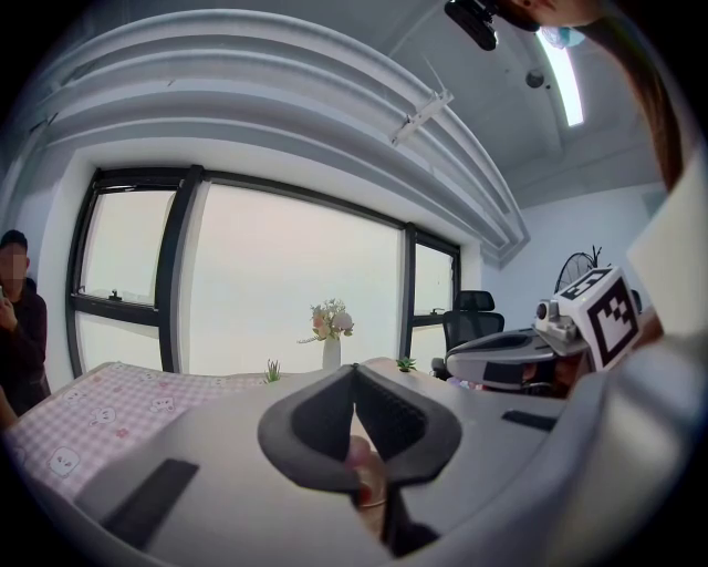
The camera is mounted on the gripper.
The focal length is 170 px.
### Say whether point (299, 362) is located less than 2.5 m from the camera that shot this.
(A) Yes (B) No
(A) Yes

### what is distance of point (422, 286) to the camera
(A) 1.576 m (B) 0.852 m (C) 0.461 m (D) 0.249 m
(A) 1.576 m

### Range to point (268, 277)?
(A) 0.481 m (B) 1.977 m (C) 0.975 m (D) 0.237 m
(C) 0.975 m

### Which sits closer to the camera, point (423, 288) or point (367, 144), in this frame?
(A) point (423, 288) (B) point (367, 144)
(B) point (367, 144)

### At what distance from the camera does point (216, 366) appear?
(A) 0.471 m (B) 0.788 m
(B) 0.788 m

